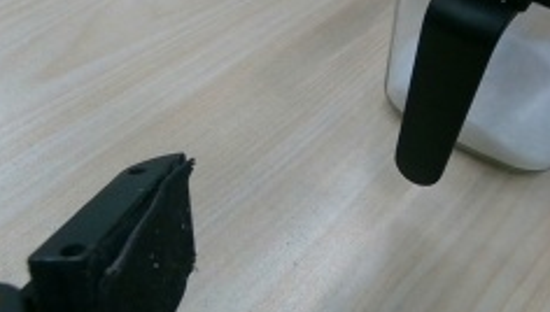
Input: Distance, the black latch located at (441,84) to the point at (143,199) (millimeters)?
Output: about 80 mm
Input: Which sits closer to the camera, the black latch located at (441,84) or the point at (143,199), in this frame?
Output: the point at (143,199)
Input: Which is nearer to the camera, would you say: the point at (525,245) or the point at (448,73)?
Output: the point at (448,73)
